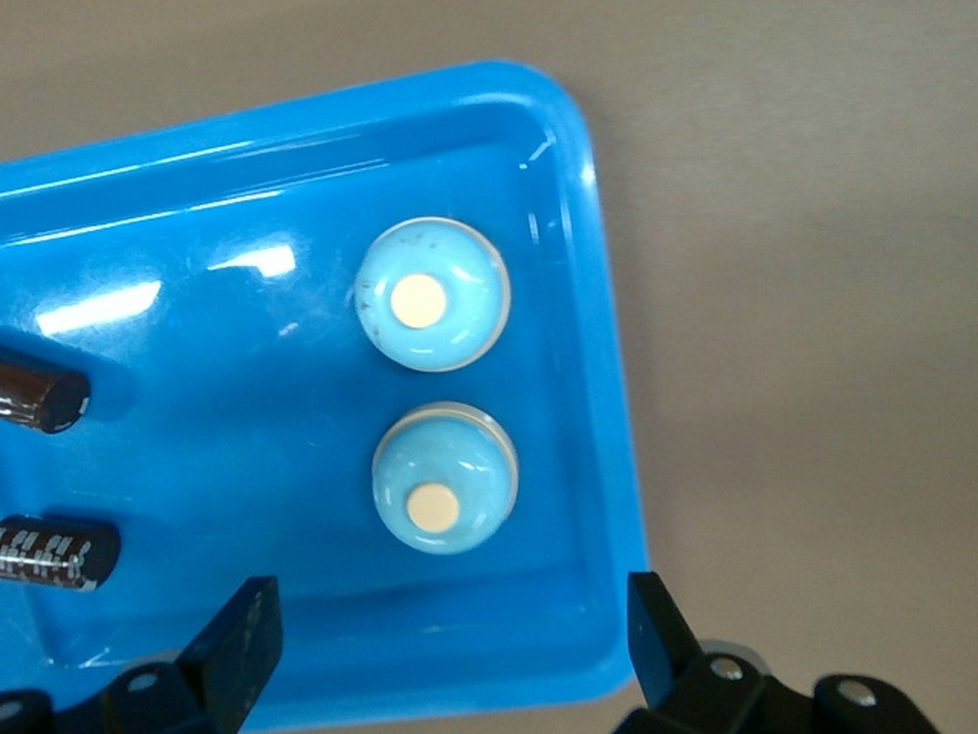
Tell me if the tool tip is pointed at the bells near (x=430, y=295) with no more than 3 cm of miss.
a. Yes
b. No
b. No
